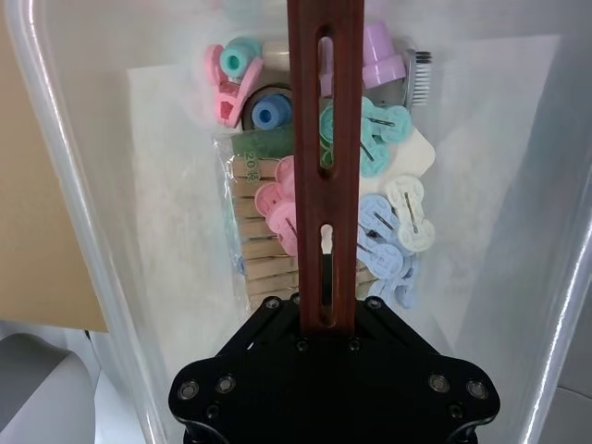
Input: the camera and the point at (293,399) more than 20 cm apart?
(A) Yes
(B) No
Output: B
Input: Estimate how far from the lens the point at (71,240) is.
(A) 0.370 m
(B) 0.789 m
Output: A
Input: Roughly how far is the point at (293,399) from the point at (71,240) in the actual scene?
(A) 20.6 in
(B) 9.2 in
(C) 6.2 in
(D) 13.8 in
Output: D
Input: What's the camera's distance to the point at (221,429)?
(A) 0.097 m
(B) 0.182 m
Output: A
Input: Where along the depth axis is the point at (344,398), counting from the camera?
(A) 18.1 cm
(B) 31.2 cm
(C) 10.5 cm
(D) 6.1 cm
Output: C
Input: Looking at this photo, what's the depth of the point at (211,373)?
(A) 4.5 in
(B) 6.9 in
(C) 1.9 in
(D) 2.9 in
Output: A
